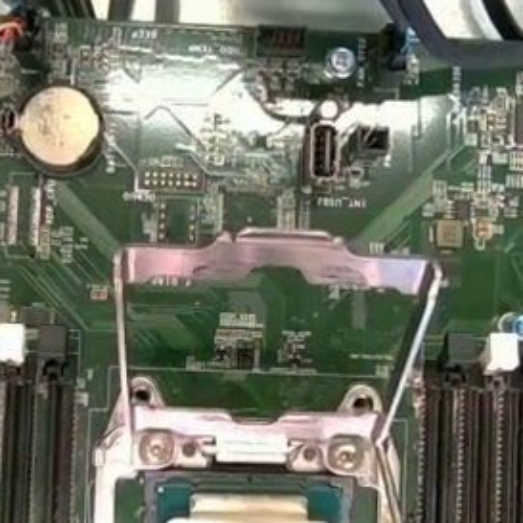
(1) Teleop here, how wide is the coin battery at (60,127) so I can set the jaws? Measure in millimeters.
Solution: 21 mm
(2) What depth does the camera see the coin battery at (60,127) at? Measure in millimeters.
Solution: 187 mm
